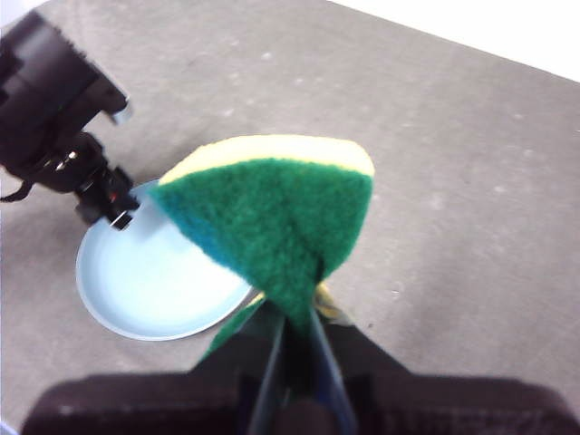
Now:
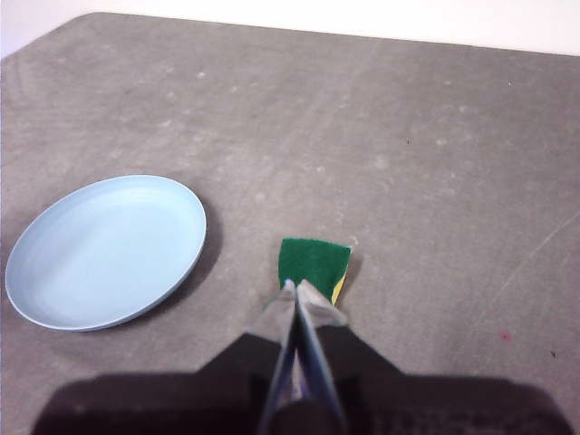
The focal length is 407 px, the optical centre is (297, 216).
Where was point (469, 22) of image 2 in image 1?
[555, 49]
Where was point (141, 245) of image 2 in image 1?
[201, 252]
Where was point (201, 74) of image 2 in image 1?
[267, 55]
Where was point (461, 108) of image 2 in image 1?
[527, 151]
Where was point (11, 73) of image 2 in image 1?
[70, 15]
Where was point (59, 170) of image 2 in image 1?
[122, 149]
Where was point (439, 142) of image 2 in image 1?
[497, 189]
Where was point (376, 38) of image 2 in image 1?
[453, 42]
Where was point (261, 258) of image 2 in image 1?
hidden
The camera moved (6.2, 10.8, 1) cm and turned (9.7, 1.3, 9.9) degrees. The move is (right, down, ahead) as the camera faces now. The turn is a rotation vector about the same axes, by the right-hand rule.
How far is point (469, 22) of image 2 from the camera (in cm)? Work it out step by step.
Match in image 1: (555, 49)
Lens distortion: small
Corrected for the turn = (555, 49) rotated by (-9.7, -1.3, -9.9) degrees = (503, 89)
Disparity in y = 89 − 22 = 67 px
Pixels from centre = 89 − 216 = -127 px
Depth = (focal length × move down − pixels from centre × move ahead) / disparity = (407 × 10.8 − (-127) × 1) / 67 = (4395.6 − (-127)) / 67 = 4522.6 / 67 = 67.5 cm
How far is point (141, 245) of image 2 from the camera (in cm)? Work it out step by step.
Match in image 1: (201, 252)
Lens distortion: small
Corrected for the turn = (201, 252) rotated by (-9.7, -1.3, -9.9) degrees = (202, 341)
Disparity in y = 341 − 245 = 96 px
Pixels from centre = 341 − 216 = 125 px
Depth = (focal length × move down − pixels from centre × move ahead) / disparity = (407 × 10.8 − 125 × 1) / 96 = (4395.6 − 125) / 96 = 4270.6 / 96 = 44.5 cm
